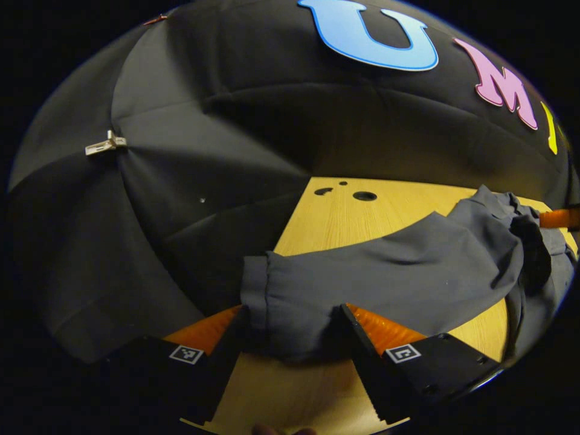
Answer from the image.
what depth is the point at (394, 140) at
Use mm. Close to 379 mm.
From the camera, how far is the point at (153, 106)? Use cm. It's 29.7 cm away.
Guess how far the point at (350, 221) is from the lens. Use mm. It's about 300 mm away.
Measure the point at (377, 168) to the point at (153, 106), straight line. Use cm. Around 59.2 cm.
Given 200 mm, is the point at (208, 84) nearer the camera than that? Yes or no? No
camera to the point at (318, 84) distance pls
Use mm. Somewhere near 313 mm.
